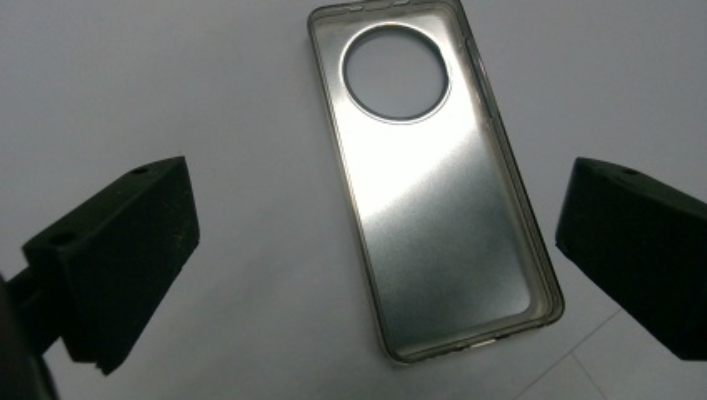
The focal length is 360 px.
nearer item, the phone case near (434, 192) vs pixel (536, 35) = phone case near (434, 192)
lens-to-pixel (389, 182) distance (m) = 0.16
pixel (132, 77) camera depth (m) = 0.17
